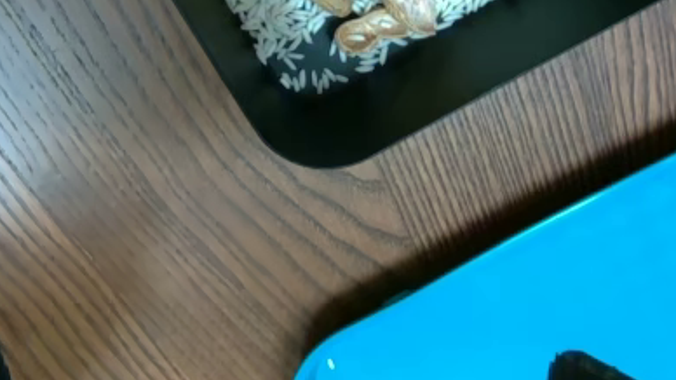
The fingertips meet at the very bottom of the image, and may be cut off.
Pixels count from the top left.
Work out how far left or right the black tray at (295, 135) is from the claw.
Right 0.006 m
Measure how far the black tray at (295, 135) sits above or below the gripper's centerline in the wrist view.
Up 0.002 m
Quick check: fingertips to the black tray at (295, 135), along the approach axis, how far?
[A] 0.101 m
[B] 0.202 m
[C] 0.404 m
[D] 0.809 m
[A] 0.101 m
